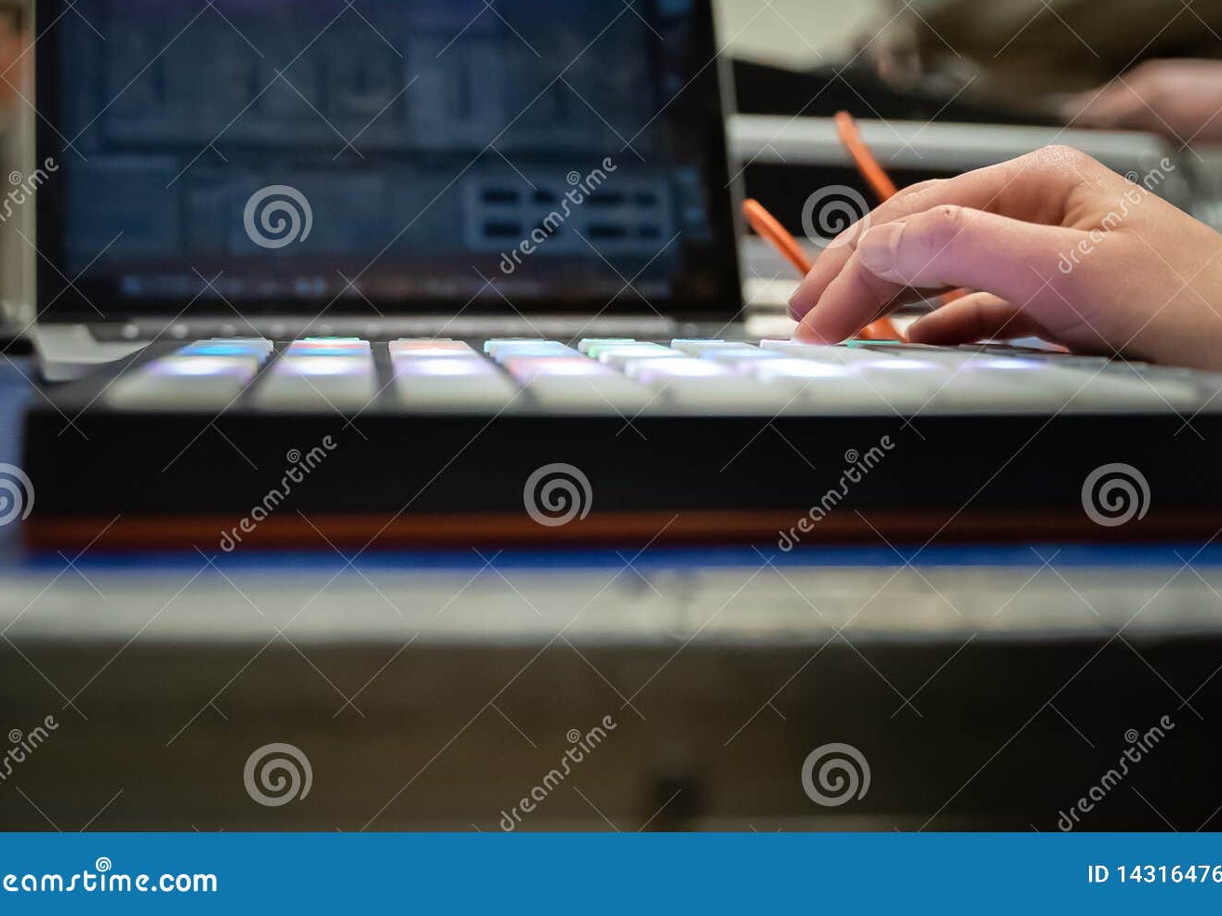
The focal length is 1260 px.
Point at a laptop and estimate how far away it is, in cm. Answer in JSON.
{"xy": [374, 115], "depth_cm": 56.0}
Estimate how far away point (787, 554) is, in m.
0.25
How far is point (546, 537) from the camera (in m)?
0.25
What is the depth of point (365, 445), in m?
0.24
